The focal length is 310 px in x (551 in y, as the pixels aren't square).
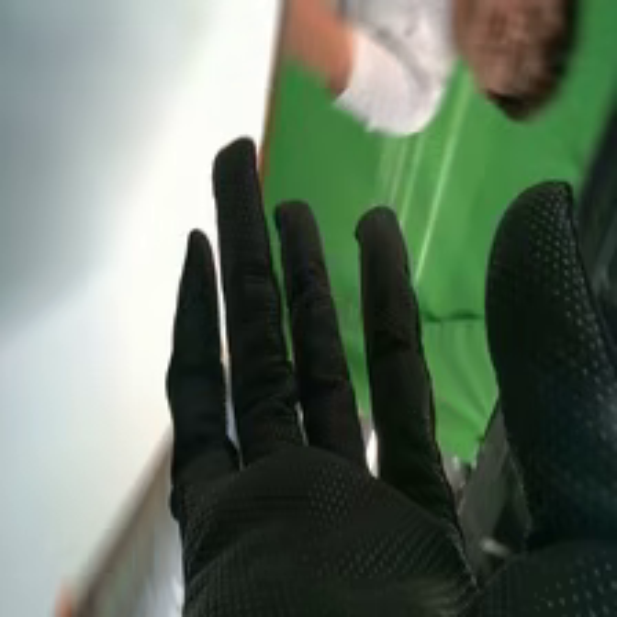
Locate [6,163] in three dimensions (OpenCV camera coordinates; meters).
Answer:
(-0.120, -0.032, 0.122)

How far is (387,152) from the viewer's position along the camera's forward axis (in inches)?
51.21

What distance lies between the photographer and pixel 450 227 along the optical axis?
1.321m

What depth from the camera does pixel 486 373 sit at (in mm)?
1414

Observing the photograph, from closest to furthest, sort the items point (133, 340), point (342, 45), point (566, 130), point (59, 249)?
point (59, 249) → point (133, 340) → point (342, 45) → point (566, 130)

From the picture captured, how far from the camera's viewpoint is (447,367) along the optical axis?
1.437m

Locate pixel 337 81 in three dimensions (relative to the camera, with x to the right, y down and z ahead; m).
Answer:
(0.056, -0.276, 0.676)

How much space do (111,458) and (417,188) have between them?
127.2cm

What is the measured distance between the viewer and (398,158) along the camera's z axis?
1.299 metres

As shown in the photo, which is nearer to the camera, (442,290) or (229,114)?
(229,114)

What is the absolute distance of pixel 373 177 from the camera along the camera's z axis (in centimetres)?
132.0

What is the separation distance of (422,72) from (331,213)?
64.0 cm

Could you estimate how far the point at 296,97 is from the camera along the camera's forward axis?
4.378 ft

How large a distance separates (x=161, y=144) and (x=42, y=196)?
8.0 centimetres

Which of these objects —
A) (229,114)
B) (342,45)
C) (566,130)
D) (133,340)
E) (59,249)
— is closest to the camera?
(59,249)

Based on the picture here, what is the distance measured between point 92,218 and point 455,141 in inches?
53.39

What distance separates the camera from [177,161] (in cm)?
23.5

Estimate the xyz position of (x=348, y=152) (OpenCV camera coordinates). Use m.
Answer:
(0.156, -0.366, 1.321)

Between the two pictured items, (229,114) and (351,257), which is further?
(351,257)

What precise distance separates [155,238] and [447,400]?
146.8 centimetres

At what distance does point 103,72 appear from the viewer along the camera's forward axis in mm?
150

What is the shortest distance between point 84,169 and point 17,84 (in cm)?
3.5

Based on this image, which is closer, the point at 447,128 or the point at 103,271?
the point at 103,271
